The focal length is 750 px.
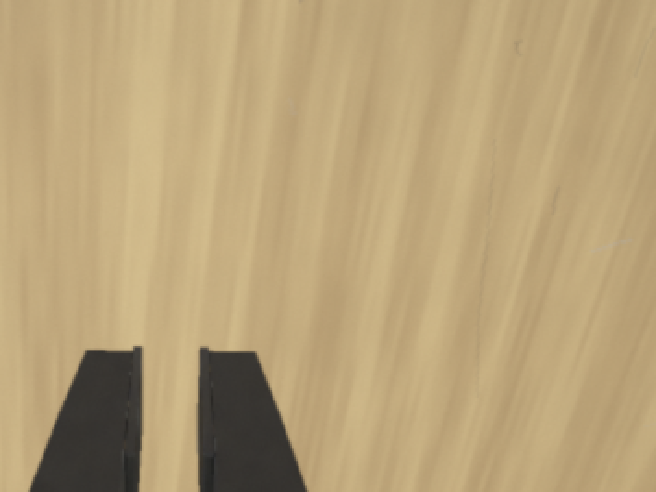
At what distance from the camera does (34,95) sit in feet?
0.50

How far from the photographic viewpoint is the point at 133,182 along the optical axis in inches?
6.51

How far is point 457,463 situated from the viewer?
221 mm

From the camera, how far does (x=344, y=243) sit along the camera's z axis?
0.18 meters

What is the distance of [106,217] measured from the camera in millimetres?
168

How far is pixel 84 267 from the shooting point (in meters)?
0.17

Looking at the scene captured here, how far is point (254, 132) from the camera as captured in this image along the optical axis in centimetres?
16.4
